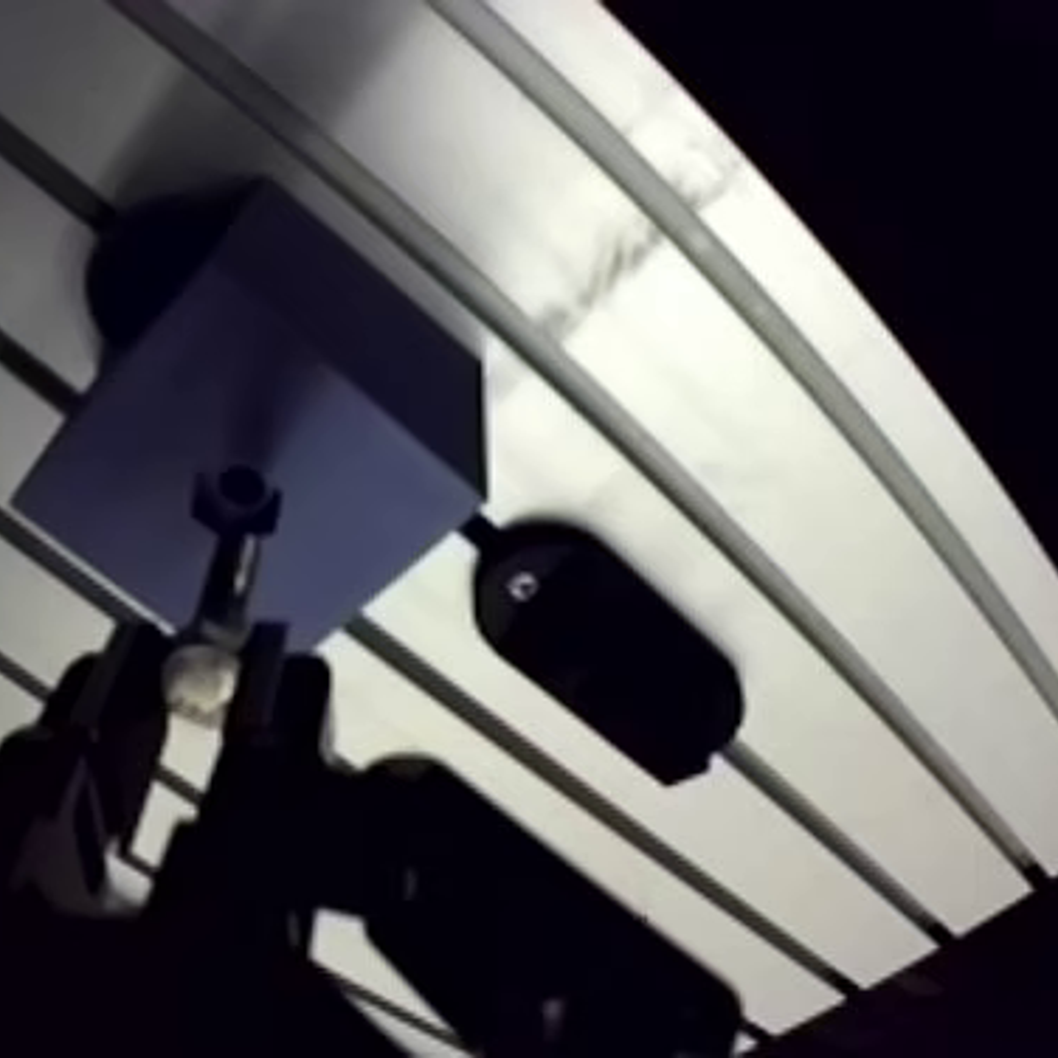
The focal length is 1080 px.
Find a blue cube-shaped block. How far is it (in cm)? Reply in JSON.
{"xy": [285, 372], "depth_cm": 20.8}
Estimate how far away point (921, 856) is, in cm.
37.6
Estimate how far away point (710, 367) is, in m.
0.273
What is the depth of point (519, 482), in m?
0.297
